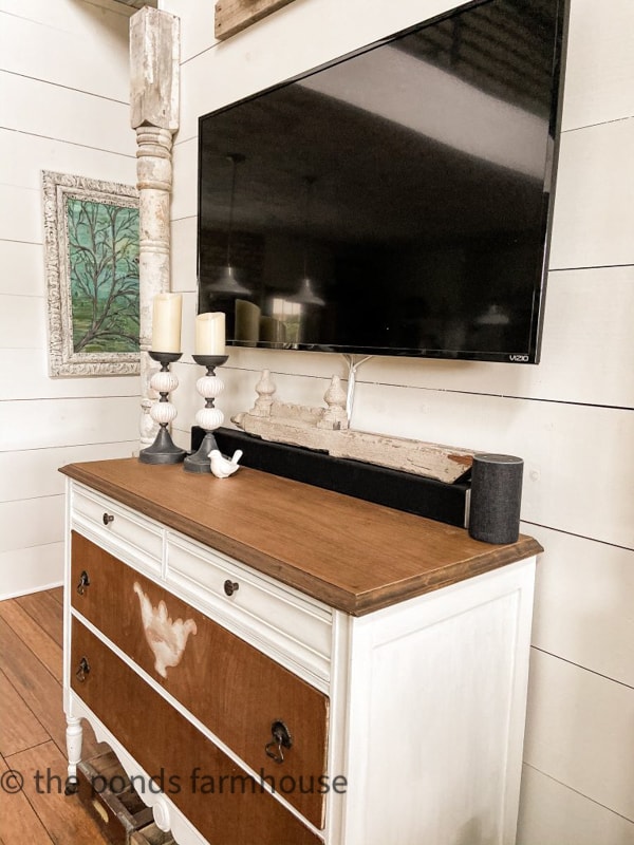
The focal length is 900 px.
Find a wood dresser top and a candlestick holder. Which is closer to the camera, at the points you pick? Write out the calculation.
Wood dresser top: pixel (305, 530), depth: about 171.3 cm
Candlestick holder: pixel (207, 412), depth: about 221.0 cm
Depths: 171.3 < 221.0
Closer: wood dresser top
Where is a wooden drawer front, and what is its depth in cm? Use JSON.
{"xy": [208, 670], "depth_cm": 176.1}
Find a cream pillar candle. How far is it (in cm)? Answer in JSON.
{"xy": [167, 322], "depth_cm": 220.4}
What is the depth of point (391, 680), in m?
1.55
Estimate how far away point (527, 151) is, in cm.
167.3
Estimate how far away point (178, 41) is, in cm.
258.0
